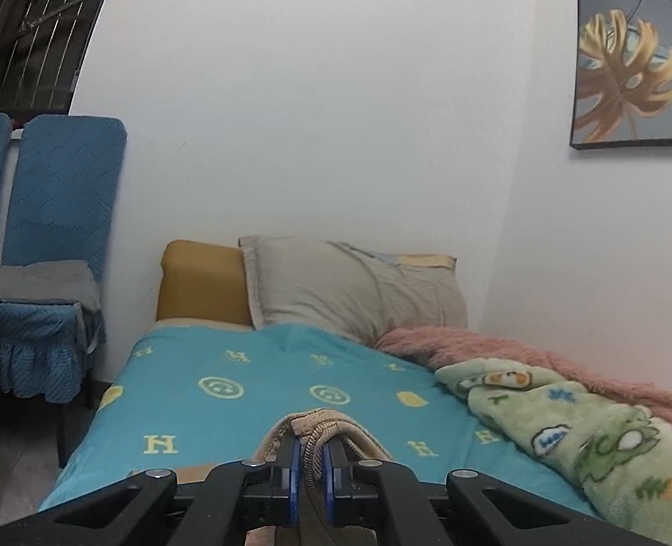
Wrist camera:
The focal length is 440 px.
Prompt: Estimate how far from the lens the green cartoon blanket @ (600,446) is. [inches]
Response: 22.4

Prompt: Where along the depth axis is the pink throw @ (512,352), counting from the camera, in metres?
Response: 0.913

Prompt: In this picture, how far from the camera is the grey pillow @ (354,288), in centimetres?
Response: 115.7

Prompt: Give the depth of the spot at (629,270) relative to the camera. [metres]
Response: 0.945

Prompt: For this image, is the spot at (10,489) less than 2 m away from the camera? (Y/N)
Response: Y

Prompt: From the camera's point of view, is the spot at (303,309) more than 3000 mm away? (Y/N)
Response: N

